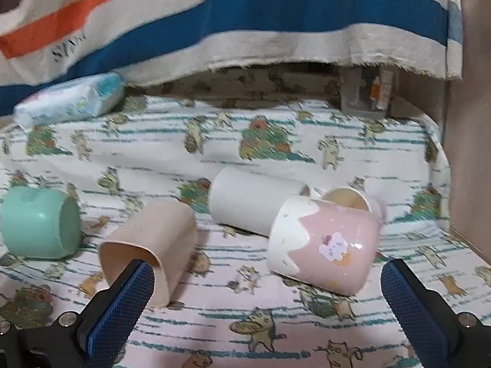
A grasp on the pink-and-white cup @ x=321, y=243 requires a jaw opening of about 9 cm.
